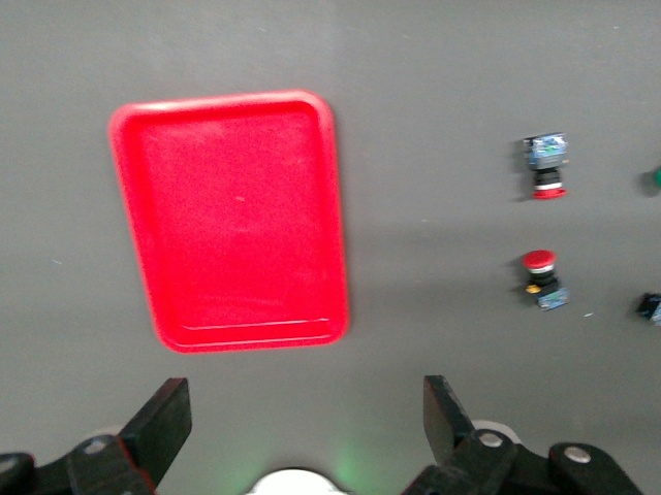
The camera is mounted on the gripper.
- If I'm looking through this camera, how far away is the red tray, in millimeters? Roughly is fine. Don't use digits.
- Five hundred sixteen millimetres.
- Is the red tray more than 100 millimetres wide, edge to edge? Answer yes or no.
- Yes.
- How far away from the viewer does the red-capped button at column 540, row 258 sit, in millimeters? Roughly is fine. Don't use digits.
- Five hundred twenty-six millimetres.
